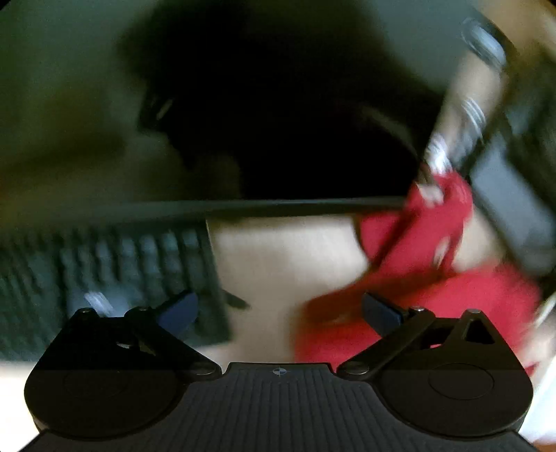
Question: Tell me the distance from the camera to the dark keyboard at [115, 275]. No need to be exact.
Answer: 22 centimetres

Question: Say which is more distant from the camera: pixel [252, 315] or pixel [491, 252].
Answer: pixel [491, 252]

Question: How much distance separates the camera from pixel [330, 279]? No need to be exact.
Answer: 30 centimetres

